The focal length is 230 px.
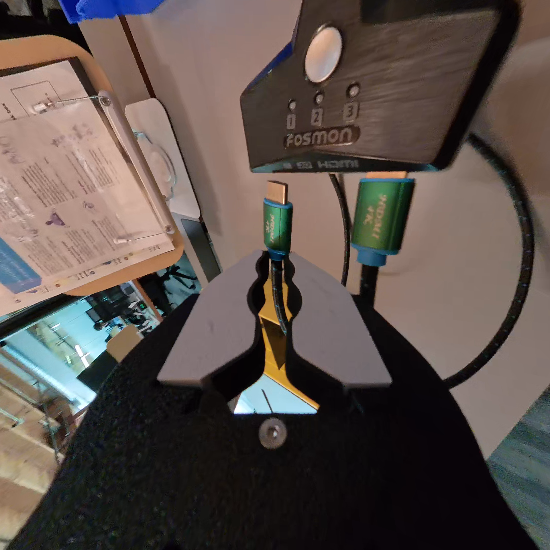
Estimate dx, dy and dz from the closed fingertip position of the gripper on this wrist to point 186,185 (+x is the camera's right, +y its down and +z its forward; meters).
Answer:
(-0.189, -0.180, 0.350)

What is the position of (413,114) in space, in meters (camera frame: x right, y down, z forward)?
(0.041, -0.048, 0.069)

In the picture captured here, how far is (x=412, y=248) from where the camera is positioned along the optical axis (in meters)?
0.266

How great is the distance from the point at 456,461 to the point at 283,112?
0.404 ft

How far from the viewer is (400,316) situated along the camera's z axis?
328 millimetres

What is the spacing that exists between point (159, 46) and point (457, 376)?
0.560m

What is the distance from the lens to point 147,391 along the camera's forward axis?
0.060 metres

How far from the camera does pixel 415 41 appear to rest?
0.064m

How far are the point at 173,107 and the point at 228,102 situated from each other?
5.59 inches

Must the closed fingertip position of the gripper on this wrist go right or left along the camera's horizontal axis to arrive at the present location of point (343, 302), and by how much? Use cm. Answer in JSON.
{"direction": "right", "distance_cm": 2.7}

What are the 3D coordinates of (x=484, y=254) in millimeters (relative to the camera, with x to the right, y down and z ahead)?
(204, -20, 224)

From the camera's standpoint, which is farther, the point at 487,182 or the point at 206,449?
the point at 487,182

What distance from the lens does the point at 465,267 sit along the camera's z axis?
0.241 meters

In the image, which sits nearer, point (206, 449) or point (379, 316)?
point (206, 449)

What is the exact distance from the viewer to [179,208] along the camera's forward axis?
22.54 inches

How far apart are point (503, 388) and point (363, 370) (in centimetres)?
35.8

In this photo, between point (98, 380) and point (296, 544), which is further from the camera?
point (98, 380)

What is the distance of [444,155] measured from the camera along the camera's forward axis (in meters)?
0.069

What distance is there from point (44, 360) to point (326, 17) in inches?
282.08

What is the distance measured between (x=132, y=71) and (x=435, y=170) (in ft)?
1.841

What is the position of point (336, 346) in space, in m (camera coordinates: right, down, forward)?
(0.019, 0.023, 0.072)

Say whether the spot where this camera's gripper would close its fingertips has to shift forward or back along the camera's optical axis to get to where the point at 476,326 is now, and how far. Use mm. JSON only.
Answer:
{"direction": "forward", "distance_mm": 123}

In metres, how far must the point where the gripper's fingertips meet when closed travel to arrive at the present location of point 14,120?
0.431

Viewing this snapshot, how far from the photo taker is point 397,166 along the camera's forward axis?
0.077 metres

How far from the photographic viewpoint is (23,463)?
14.213 feet

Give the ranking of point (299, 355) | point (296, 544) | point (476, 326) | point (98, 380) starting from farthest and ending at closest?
point (98, 380) > point (476, 326) > point (299, 355) > point (296, 544)

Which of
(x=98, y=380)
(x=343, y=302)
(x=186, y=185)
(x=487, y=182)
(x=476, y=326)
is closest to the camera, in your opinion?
(x=343, y=302)
